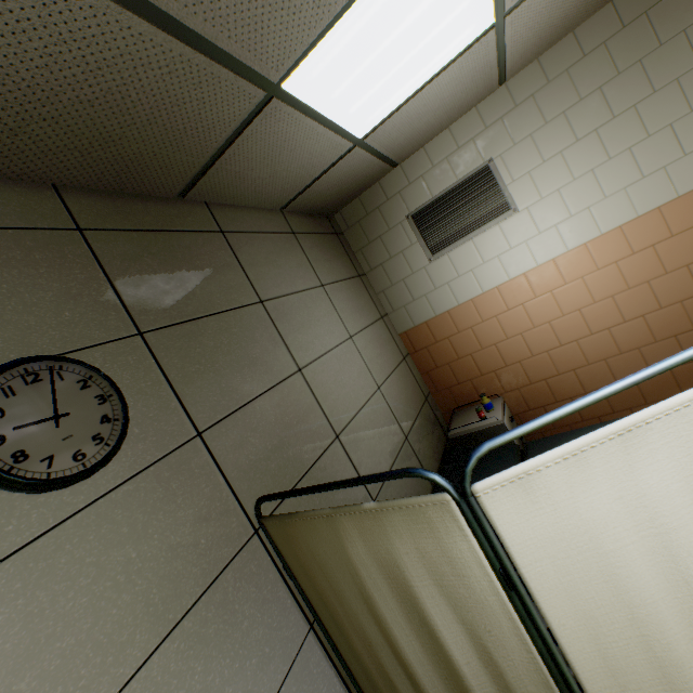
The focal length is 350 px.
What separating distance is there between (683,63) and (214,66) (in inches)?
124

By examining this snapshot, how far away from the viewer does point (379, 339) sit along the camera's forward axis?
3.32m

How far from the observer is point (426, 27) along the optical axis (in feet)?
5.55

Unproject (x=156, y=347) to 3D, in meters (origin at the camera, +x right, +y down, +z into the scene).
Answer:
(-0.81, 0.00, 1.48)

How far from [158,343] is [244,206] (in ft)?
4.45

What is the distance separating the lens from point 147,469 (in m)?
1.26

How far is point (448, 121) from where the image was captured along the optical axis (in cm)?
292

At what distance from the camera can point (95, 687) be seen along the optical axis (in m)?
0.94

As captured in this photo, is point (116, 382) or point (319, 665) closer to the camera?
point (116, 382)

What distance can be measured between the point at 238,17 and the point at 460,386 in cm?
331

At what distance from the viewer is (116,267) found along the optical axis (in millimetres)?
1484

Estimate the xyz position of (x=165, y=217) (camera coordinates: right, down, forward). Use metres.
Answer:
(-0.95, -0.68, 1.82)

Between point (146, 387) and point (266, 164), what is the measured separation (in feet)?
4.86

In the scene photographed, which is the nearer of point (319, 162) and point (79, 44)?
point (79, 44)

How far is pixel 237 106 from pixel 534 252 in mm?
2627

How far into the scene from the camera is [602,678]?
915 millimetres

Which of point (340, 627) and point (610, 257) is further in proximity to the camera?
point (610, 257)

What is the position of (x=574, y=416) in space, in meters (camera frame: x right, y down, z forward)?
(2.16, 0.66, 3.28)

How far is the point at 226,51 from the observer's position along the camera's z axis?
4.14ft

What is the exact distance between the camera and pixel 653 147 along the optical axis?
256cm

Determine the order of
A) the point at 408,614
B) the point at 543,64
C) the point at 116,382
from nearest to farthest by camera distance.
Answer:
the point at 408,614
the point at 116,382
the point at 543,64

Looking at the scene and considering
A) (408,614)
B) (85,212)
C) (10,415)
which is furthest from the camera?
(85,212)

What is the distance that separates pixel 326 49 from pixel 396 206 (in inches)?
78.9
